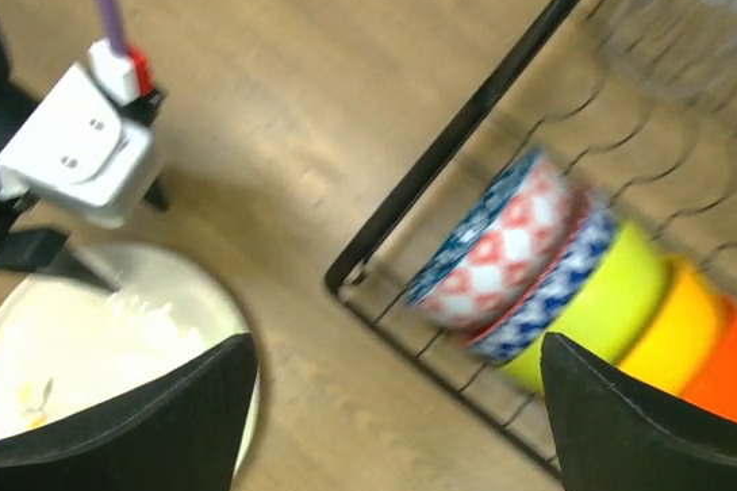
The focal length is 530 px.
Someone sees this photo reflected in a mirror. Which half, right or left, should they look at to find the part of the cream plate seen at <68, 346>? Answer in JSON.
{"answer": "right"}
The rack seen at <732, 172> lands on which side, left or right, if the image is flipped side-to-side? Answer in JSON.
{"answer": "left"}
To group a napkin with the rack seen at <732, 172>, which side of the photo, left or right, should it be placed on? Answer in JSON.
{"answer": "right"}
